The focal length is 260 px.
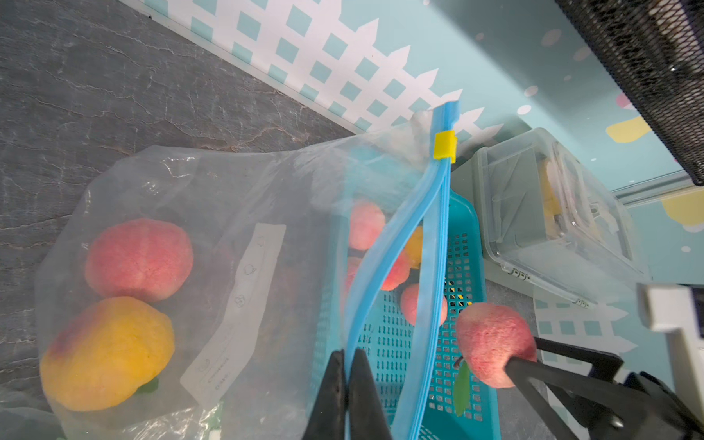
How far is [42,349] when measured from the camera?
0.220 meters

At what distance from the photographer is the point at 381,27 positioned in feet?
1.233

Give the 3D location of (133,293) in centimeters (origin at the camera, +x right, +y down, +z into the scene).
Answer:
(-20.8, 6.6, 24.6)

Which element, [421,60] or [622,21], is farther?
[421,60]

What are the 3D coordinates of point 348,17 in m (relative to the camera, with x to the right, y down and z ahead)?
(-0.005, -0.267, 0.368)

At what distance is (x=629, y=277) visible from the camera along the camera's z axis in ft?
1.661

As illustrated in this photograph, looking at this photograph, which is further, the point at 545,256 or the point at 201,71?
the point at 545,256

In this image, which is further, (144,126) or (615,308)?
(615,308)

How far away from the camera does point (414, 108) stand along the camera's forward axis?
49.6cm

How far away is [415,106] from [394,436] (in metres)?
0.487

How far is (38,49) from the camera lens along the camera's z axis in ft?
0.901

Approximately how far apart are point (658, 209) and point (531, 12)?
555 millimetres

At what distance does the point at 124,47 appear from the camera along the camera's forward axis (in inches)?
12.68

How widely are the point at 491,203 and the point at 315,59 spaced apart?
37.8 centimetres

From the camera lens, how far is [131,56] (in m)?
0.323

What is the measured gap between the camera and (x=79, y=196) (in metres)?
0.260

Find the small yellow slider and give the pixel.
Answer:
(443, 145)

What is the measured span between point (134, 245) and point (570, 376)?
1.254ft
